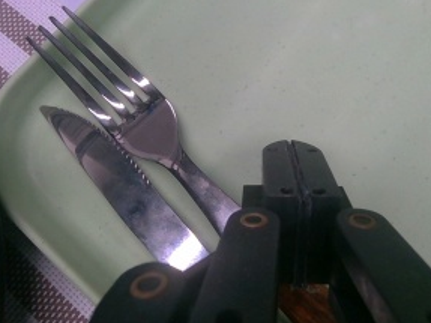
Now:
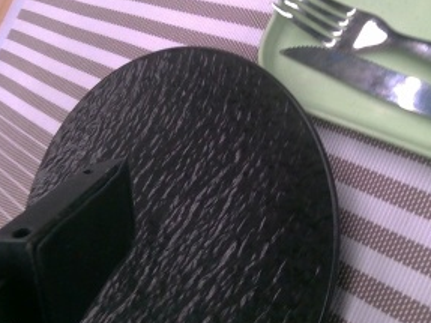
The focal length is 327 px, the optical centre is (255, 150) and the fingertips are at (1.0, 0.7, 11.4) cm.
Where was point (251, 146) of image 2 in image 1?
out of view
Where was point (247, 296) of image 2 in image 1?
out of view
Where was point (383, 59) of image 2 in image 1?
[161, 175]
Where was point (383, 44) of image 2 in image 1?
[166, 157]
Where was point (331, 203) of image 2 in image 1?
out of view
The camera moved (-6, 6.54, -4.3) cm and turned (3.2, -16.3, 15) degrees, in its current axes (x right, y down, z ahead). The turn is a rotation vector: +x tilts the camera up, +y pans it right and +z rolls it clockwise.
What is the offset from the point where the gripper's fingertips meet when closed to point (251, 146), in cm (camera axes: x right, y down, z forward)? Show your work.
Match in image 1: out of view, so can't triangulate
Depth ≈ 17.1 cm
Right of the camera = (x - centre x) · depth / focal length = (251 - 255) · 17.1 / 327 = -0.2 cm
Down from the camera = (y - centre y) · depth / focal length = (146 - 150) · 17.1 / 327 = -0.2 cm
Offset = (right, down, depth) - fingertips = (-0.2, -0.2, 17.1) - (1.0, 0.7, 11.4) = (-1.2, -0.9, 5.7) cm
Between the fingers? no
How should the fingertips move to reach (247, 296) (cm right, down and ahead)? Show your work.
Match in image 1: out of view, so can't triangulate
Depth ≈ 15.5 cm
Right of the camera = (x - centre x) · depth / focal length = (247 - 255) · 15.5 / 327 = -0.4 cm
Down from the camera = (y - centre y) · depth / focal length = (296 - 150) · 15.5 / 327 = 6.9 cm
Offset = (right, down, depth) - fingertips = (-0.4, 6.9, 15.5) - (1.0, 0.7, 11.4) = (-1.4, 6.2, 4.1) cm
Between the fingers? no
